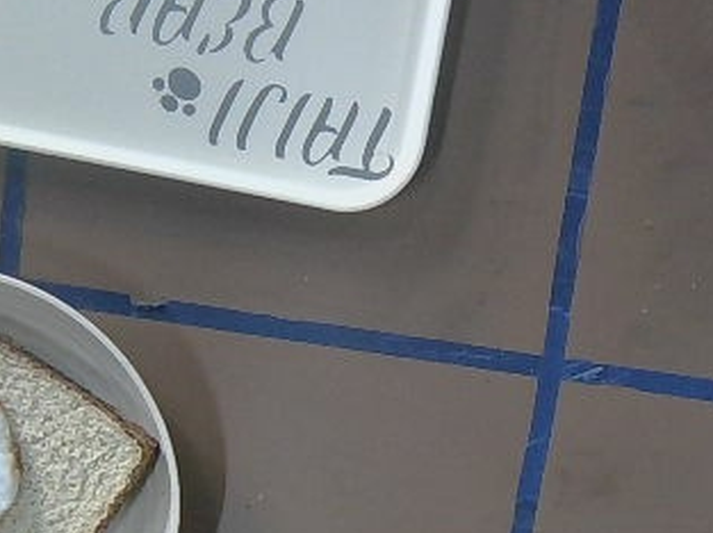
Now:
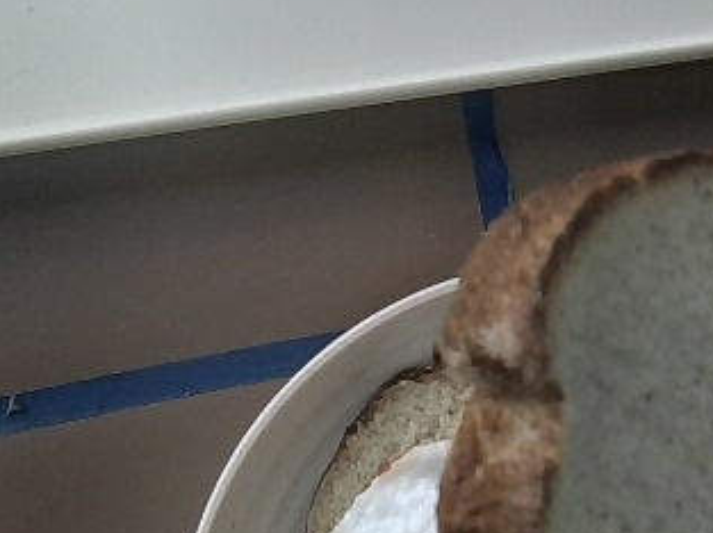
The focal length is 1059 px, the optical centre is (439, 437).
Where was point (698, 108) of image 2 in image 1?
[153, 201]
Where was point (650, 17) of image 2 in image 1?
[138, 135]
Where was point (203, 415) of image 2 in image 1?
out of view
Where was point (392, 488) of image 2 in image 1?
out of view
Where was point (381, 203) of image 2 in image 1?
out of view
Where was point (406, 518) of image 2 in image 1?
out of view
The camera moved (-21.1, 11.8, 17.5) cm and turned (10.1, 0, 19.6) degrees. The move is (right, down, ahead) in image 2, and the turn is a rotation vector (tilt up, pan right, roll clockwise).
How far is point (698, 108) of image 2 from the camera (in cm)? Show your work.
Same point in image 1: (153, 201)
Lens distortion: small
Corrected for the turn = (153, 201) rotated by (-10.1, 0, -19.6) degrees = (127, 495)
Shift in x = 127 - 698 = -571 px
Pixels from centre = 127 - 439 = -312 px
Depth = (focal length * move right - pixels from centre * move ahead) / shift = (1059 * (-21.1) - (-312) * 17.5) / (-571) = (-22344.9 - (-5460)) / (-571) = -16884.9 / (-571) = 29.6 cm
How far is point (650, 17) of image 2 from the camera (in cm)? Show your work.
Same point in image 1: (138, 135)
Lens distortion: small
Corrected for the turn = (138, 135) rotated by (-10.1, 0, -19.6) degrees = (95, 440)
Shift in x = 95 - 650 = -555 px
Pixels from centre = 95 - 439 = -344 px
Depth = (focal length * move right - pixels from centre * move ahead) / shift = (1059 * (-21.1) - (-344) * 17.5) / (-555) = (-22344.9 - (-6020)) / (-555) = -16324.9 / (-555) = 29.4 cm
